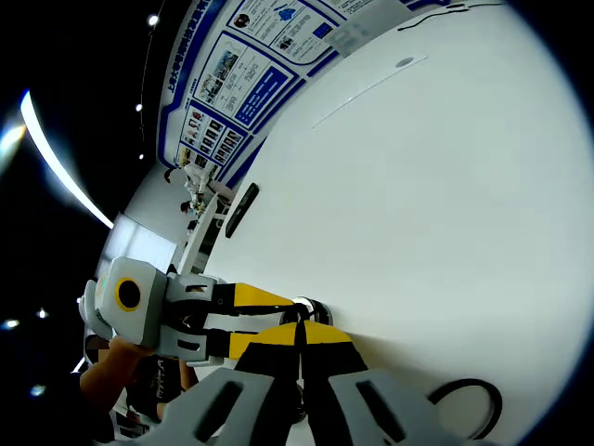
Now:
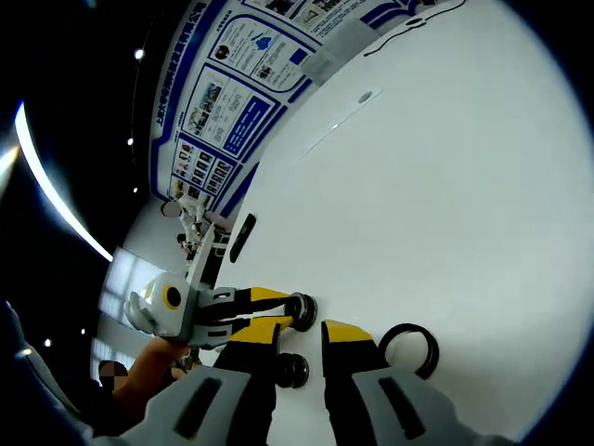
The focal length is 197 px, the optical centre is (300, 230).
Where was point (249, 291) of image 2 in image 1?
[233, 288]
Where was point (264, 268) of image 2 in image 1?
[261, 250]
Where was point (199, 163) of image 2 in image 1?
[208, 131]
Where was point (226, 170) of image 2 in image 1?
[236, 140]
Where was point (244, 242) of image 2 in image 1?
[243, 216]
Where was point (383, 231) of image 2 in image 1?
[450, 224]
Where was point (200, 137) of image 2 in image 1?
[211, 105]
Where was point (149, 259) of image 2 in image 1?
[150, 227]
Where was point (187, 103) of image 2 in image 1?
[200, 70]
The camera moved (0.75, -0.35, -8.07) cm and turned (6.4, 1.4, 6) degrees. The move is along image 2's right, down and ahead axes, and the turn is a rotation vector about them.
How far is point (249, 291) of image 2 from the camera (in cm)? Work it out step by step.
In image 1: (233, 288)
Lens distortion: small
With the camera's turn undone = (233, 288) rotated by (-6.4, -1.4, -6) degrees = (233, 321)
Shift in y = 321 - 291 = 30 px
Pixels from centre = 321 - 230 = 91 px
Depth = (focal length * move down - pixels from centre * move ahead) / shift = (197 * (-0.35) - 91 * (-8.07)) / 30 = (-68.95 - (-734.37)) / 30 = 665.42 / 30 = 22.2 cm
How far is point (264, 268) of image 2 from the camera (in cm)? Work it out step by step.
In image 1: (261, 250)
Lens distortion: small
With the camera's turn undone = (261, 250) rotated by (-6.4, -1.4, -6) degrees = (259, 277)
Shift in y = 277 - 268 = 9 px, too small to triangulate
Depth by eye ≈ 36.2 cm
